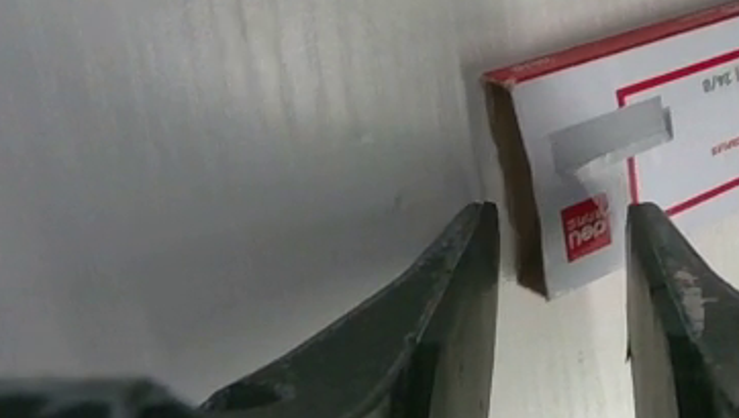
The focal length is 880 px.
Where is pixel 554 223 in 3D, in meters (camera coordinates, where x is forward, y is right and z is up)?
(0.146, 0.031, -0.003)

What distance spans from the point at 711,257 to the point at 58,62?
5.06 inches

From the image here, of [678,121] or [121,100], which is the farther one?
[678,121]

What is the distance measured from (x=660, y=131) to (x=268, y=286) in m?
0.071

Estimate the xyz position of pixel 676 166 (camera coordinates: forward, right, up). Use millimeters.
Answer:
(154, 56, 7)

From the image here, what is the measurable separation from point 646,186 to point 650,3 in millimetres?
36

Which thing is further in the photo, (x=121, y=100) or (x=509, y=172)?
(x=509, y=172)

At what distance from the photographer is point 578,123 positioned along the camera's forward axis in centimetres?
14.4

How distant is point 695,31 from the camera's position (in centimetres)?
15.1

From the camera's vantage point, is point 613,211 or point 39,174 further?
point 613,211

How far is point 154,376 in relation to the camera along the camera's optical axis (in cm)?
13.7

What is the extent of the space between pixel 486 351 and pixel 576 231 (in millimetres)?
25

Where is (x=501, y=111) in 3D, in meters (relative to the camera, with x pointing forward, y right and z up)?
(0.145, 0.022, 0.016)

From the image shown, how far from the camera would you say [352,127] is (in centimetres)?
14.0

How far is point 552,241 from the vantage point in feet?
0.479

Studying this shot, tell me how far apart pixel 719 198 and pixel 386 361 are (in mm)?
99

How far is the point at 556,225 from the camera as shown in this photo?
0.479 feet

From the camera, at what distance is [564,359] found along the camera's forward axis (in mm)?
168

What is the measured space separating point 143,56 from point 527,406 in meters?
0.092

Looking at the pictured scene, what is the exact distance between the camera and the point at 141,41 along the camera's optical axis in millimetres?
125

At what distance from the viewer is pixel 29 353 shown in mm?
129
